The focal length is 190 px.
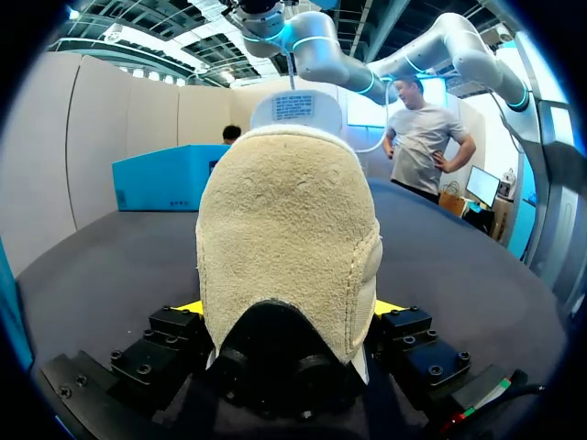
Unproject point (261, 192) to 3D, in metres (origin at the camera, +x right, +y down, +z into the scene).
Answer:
(-0.009, -0.010, 0.060)

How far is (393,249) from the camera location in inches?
9.13

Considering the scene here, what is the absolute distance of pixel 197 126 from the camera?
2083mm

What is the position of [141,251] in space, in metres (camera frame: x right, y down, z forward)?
(-0.210, 0.038, 0.210)

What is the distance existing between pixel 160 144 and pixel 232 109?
45.79 inches

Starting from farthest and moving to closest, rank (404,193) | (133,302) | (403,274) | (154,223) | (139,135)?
(139,135) → (404,193) → (154,223) → (403,274) → (133,302)

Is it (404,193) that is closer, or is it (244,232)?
(244,232)

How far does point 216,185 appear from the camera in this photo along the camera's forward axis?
2.49 inches

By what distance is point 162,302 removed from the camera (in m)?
0.13

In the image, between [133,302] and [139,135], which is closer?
[133,302]

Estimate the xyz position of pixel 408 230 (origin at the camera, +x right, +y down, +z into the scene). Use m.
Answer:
(0.203, 0.011, 0.294)

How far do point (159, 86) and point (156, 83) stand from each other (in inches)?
2.25

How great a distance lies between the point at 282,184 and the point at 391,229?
0.970 feet

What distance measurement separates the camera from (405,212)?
1.285ft

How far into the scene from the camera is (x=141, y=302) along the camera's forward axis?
127 millimetres

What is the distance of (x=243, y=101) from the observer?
7.384ft

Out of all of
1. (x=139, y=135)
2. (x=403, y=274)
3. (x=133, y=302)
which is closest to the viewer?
(x=133, y=302)

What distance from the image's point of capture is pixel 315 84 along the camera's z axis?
1892 mm

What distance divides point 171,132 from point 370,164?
7.580 feet

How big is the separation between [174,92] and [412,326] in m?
2.73

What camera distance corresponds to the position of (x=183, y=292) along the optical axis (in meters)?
0.15

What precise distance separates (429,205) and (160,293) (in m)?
0.62

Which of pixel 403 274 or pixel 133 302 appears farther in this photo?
pixel 403 274
